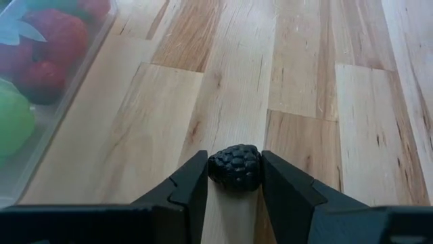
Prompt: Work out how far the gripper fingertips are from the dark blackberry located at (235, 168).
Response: 0.010 m.

